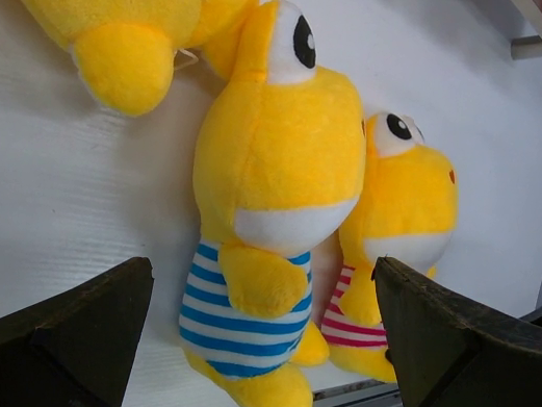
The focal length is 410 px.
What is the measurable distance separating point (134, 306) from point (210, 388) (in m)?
0.17

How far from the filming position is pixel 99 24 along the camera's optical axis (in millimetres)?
149

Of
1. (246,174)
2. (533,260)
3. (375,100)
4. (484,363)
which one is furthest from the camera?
(533,260)

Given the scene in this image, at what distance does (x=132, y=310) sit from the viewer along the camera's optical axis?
0.431ft

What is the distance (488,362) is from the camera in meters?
0.07

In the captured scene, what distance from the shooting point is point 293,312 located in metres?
0.21

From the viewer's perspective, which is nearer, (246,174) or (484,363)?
(484,363)

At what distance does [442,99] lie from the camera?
40.0 cm

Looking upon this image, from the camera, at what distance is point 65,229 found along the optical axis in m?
0.20

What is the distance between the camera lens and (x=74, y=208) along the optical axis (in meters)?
0.20

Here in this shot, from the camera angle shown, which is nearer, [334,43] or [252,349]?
[252,349]

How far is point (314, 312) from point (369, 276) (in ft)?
0.21

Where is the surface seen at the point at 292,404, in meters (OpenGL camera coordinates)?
(0.011, -0.102, -0.202)

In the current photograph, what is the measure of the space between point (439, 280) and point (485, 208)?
0.12m

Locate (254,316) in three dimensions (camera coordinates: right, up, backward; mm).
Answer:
(-8, -53, -189)

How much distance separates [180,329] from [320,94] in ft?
0.49

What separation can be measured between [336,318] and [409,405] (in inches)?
7.41

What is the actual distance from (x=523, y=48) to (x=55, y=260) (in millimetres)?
524

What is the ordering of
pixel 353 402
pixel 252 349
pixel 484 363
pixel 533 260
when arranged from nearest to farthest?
pixel 484 363 < pixel 252 349 < pixel 353 402 < pixel 533 260

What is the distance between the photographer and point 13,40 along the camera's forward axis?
18.1 cm

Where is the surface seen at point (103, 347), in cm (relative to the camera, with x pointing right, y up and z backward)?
(-4.5, -3.9, -10.9)

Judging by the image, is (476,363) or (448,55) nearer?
(476,363)

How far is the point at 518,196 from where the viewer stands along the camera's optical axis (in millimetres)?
551
